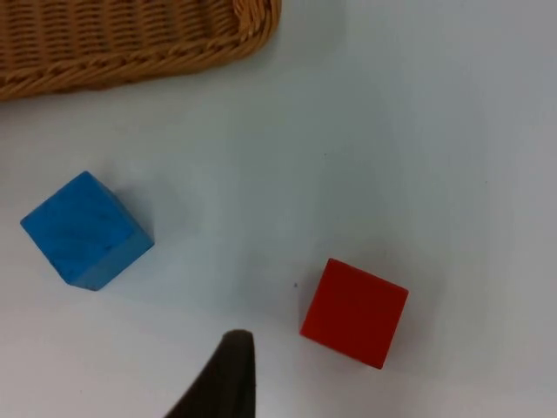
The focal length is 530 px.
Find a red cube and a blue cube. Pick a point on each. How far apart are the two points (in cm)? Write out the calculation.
Red cube: at (354, 313), depth ≈ 29.0 cm
Blue cube: at (86, 230), depth ≈ 31.0 cm
Offset across the image ≈ 16.0 cm
Depth offset = 31.0 - 29.0 = 2.0 cm
Straight-line distance = √(offset across the image² + depth offset²) = √(16.0² + 2.0²) = 16.1 cm
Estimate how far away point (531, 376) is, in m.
0.330
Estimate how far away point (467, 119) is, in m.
0.369
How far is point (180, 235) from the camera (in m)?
0.359
